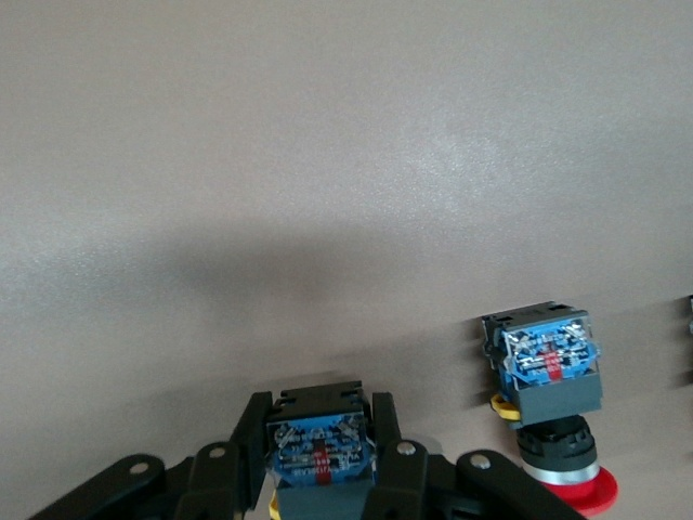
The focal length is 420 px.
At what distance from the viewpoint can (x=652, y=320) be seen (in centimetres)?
18.1

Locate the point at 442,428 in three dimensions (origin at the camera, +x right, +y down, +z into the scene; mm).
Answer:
(41, 74, 185)

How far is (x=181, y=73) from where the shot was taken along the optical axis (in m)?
0.17

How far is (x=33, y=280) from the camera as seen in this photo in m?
0.18

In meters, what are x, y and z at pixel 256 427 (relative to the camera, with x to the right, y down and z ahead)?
(-0.030, 0.053, 0.133)

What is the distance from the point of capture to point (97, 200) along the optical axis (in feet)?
0.57

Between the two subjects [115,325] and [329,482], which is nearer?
[329,482]

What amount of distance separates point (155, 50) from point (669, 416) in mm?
271

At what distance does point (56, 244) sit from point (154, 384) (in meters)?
0.07

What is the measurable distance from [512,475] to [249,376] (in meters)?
0.12

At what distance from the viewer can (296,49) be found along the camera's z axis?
168 millimetres

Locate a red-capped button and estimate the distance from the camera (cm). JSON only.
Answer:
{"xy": [550, 417], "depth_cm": 15.5}

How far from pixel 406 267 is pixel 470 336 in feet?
0.14

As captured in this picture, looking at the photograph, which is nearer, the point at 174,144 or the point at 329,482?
the point at 329,482

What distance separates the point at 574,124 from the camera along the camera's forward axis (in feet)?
0.56

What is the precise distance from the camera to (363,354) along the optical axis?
0.18 m

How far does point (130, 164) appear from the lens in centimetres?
17.2
